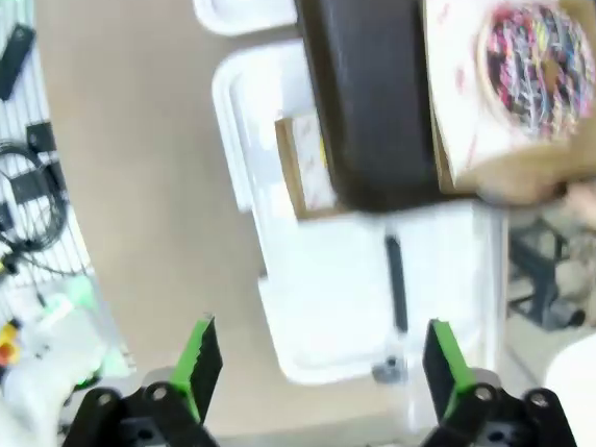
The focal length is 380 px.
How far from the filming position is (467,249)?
0.485 meters

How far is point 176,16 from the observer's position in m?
0.398

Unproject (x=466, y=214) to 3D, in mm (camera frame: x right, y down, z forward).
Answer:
(224, -13, 471)

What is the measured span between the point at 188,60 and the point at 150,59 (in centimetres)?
5.0

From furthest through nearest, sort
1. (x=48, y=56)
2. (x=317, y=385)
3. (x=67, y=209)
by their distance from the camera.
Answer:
(x=67, y=209)
(x=317, y=385)
(x=48, y=56)

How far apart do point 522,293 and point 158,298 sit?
1.184 meters

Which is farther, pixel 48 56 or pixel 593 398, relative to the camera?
pixel 593 398

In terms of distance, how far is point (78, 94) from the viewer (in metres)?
0.422

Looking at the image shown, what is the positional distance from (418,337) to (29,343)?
66.8 centimetres

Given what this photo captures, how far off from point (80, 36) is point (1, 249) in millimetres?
508

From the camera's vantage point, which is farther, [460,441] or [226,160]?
[226,160]

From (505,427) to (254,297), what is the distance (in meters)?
0.442

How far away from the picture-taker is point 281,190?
459 millimetres

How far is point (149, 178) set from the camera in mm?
458

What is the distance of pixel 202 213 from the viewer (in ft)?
1.549

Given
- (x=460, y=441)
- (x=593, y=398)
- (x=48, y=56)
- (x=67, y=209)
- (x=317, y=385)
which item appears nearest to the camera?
(x=460, y=441)

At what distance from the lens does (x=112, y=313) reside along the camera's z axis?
0.515m

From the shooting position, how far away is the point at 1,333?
25.20 inches

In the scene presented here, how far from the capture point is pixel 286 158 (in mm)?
439

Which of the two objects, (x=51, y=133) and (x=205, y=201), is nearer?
(x=205, y=201)

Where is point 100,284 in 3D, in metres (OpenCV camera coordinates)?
(-0.291, 0.090, 0.500)

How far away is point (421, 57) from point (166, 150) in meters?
0.322

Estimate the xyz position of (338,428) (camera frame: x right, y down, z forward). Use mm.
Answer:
(72, 374, 618)
